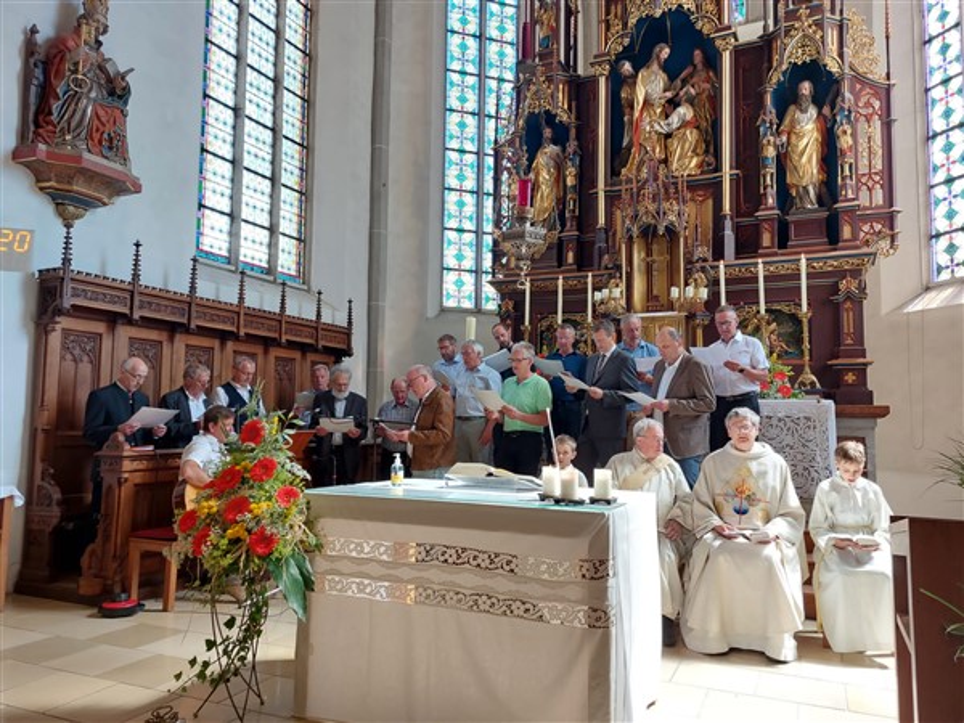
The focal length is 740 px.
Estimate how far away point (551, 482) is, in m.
3.113
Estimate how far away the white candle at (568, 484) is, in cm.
304.5
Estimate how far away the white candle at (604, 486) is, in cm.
310.2
